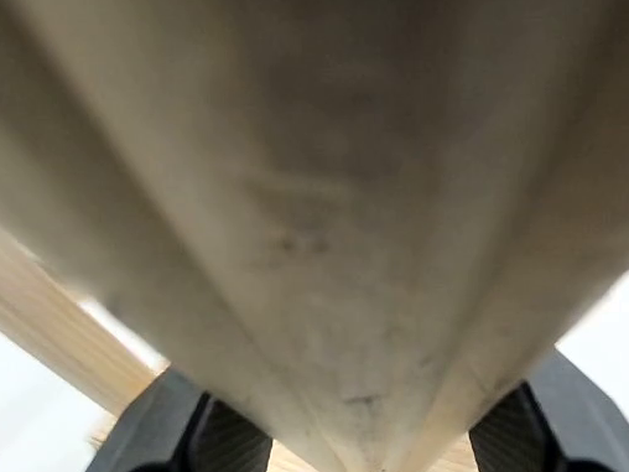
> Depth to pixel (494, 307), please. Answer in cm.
4.5 centimeters
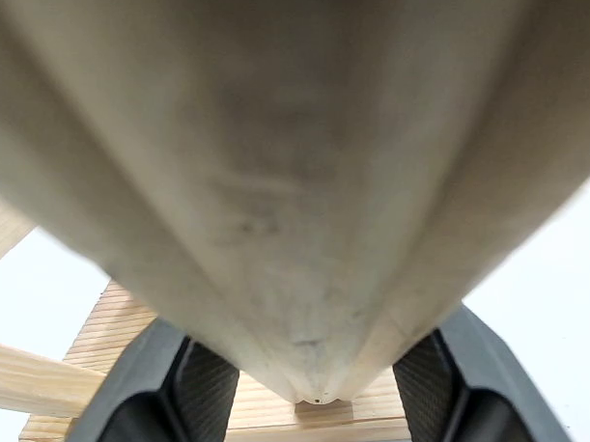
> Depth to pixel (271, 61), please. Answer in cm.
3.6 centimeters
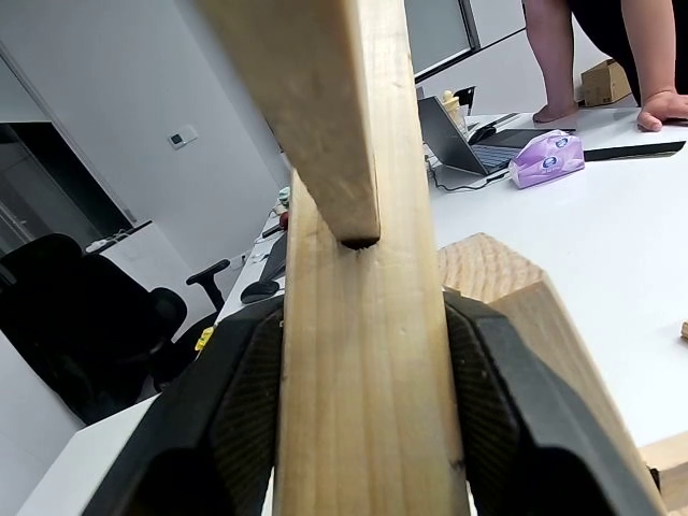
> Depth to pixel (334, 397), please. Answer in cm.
7.6 centimeters
